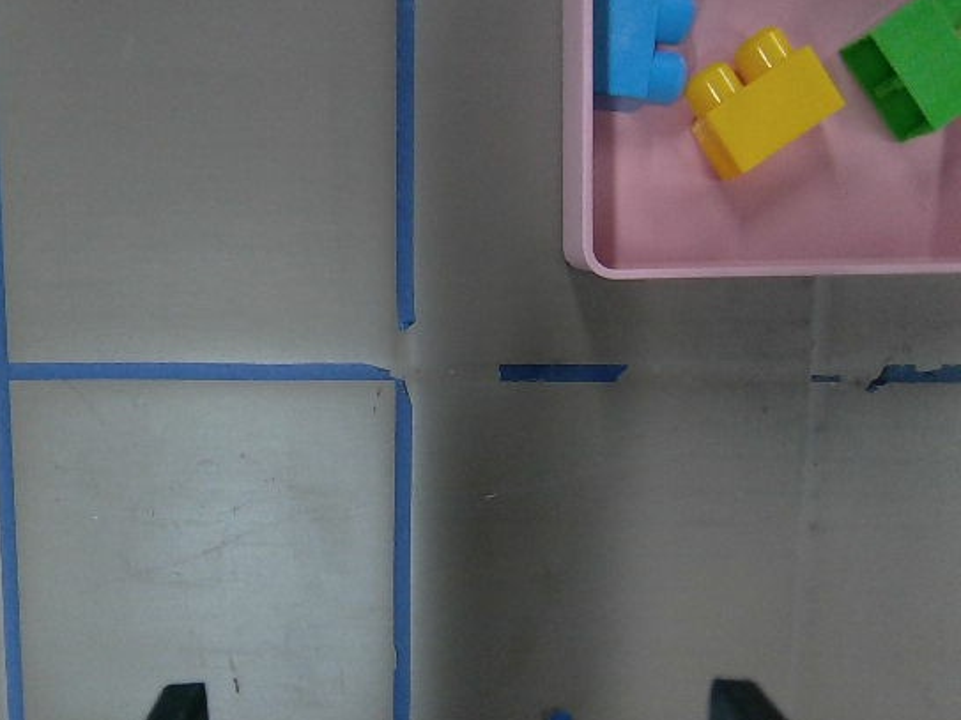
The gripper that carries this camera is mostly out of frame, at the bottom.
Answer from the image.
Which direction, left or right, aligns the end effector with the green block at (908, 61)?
right
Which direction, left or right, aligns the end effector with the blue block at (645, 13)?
right
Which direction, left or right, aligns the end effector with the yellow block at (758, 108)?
right
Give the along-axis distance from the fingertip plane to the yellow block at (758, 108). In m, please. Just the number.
0.291
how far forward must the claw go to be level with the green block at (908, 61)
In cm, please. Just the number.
28.8
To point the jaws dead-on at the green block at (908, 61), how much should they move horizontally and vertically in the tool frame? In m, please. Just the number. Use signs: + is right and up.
0.248, 0.200
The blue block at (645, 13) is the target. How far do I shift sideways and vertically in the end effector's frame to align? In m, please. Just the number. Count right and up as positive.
0.112, 0.224
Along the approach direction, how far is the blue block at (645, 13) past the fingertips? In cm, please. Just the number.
29.1
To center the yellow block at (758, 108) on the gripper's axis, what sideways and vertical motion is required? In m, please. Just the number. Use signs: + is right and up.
0.173, 0.176
